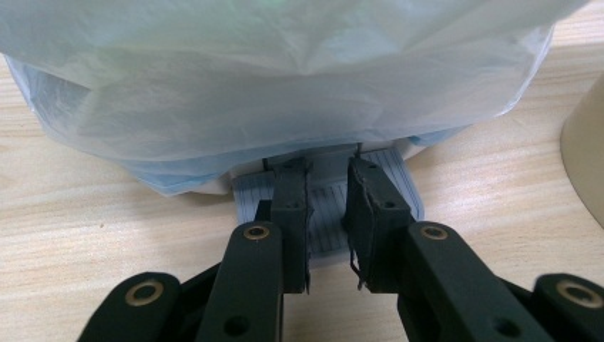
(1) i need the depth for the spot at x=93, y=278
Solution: 4.4 inches from the camera.
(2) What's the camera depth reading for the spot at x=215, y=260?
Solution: Estimated at 4.6 inches.
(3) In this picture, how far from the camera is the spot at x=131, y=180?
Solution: About 5.4 inches.
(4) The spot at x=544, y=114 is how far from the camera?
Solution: That's 6.3 inches.
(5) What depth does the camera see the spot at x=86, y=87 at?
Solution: Estimated at 2.2 inches.
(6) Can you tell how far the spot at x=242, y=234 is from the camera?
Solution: Close to 2.7 inches.
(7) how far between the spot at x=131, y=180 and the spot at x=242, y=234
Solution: It comes to 3.7 inches.
